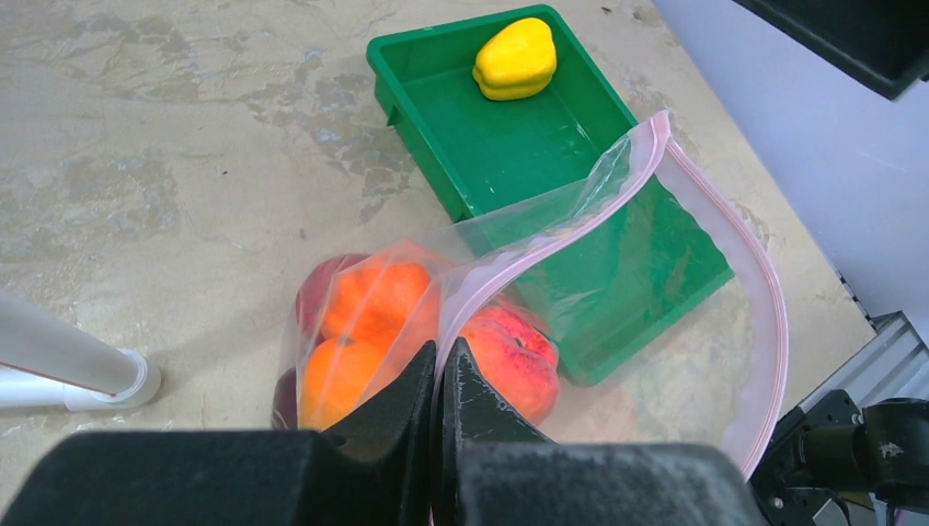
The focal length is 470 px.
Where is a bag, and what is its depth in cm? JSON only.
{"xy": [411, 285], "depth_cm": 28.4}
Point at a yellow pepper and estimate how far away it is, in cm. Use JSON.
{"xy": [514, 65], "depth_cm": 49.7}
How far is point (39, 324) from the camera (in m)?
0.19
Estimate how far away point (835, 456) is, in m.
0.45
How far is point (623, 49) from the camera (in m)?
0.66
